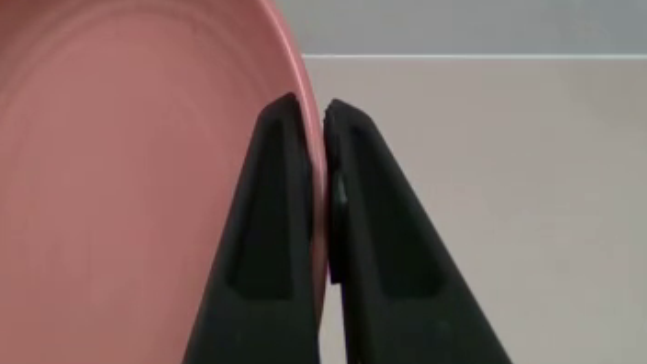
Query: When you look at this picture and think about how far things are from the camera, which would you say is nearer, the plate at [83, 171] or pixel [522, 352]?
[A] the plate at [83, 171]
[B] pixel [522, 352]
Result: A
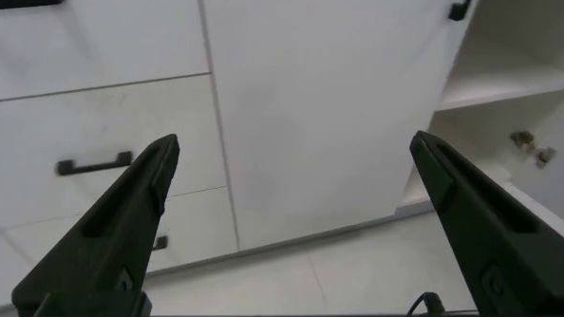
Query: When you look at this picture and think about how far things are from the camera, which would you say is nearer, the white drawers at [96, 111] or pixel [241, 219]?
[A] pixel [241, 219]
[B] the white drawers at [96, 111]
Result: B
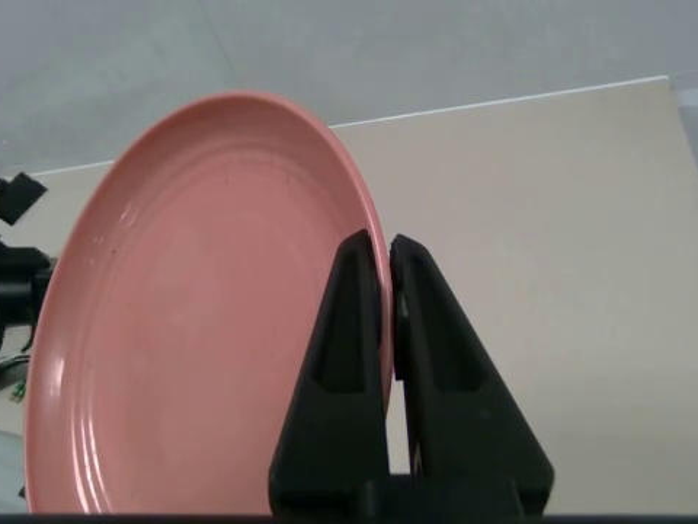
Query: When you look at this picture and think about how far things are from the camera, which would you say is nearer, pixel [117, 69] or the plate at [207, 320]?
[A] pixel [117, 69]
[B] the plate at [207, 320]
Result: B
